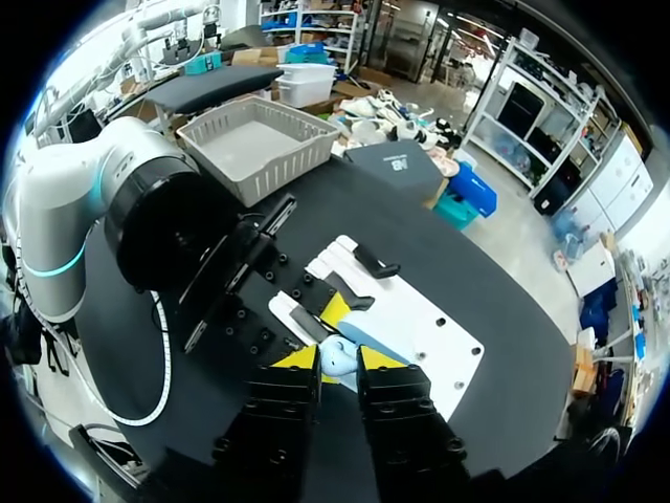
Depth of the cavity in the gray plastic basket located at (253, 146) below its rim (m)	0.079
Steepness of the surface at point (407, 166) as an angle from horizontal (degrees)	12
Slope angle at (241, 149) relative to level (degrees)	1
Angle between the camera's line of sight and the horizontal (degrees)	58
